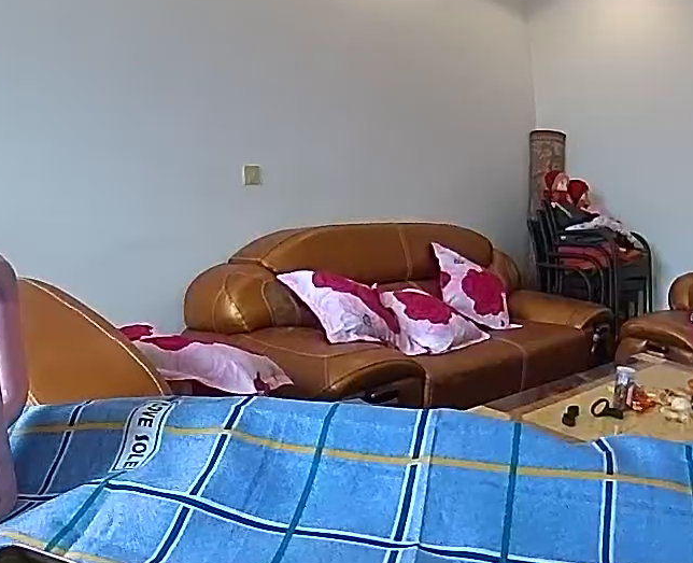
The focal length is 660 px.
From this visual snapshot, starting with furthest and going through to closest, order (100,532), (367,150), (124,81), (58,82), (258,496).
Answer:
(367,150)
(124,81)
(58,82)
(258,496)
(100,532)

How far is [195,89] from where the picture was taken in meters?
2.737

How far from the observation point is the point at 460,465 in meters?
0.485

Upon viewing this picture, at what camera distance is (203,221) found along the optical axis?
2.792 m

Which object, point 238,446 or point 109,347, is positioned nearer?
point 238,446

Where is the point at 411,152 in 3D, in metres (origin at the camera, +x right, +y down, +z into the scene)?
(0.384, -0.731, 3.683)

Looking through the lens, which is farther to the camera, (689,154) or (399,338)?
(689,154)

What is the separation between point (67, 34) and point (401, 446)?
2.396m

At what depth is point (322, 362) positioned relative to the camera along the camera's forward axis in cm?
212.1

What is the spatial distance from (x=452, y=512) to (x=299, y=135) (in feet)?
9.285

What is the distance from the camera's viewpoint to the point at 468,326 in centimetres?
285.9

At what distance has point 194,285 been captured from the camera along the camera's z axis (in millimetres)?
2714

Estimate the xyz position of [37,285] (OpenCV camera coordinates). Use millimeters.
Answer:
(-687, -10, 1375)

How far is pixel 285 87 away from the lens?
120.92 inches

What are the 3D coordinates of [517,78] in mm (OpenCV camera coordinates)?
(1250, -1469, 4462)

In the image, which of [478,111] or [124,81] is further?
[478,111]

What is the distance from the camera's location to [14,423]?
1.850 ft

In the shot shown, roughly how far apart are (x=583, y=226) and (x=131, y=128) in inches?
105.36

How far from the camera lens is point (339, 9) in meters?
3.298

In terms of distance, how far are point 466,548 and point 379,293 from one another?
2349 mm

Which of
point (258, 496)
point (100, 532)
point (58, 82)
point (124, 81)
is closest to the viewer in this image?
point (100, 532)

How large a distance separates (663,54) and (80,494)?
455.6 centimetres

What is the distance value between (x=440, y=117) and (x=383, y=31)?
62.1cm
